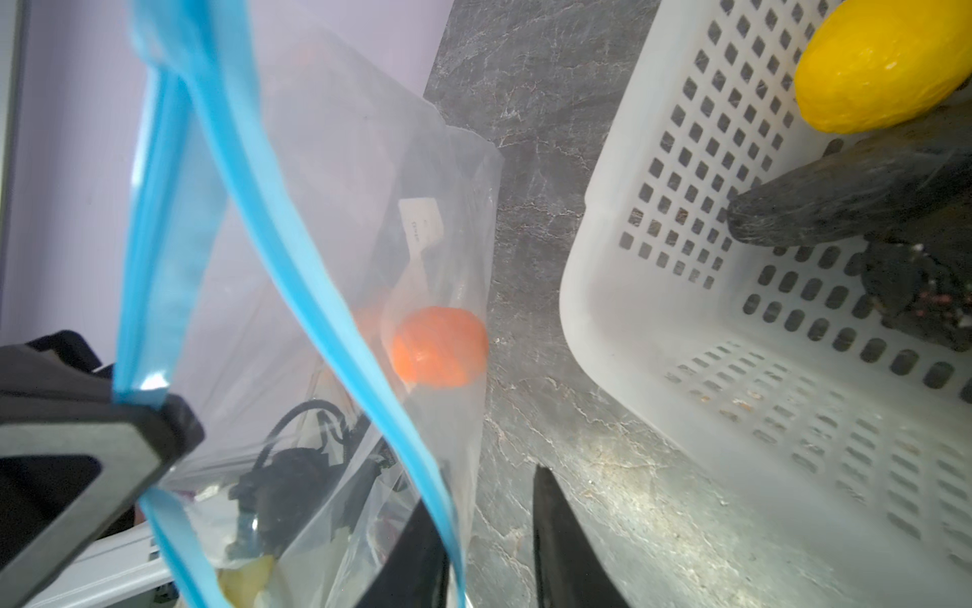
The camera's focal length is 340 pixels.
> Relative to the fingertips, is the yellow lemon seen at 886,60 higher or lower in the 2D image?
Higher.
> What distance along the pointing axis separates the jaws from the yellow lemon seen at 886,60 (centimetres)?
8.8 cm.
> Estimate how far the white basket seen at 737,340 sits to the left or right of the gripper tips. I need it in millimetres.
133 mm right.
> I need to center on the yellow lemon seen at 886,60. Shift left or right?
Right.
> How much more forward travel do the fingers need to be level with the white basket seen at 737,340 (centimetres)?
8.9 cm.
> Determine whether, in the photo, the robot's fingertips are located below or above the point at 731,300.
Below.
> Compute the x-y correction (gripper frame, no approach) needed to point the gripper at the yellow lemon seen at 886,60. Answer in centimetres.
15.1 cm right / 10.3 cm up.
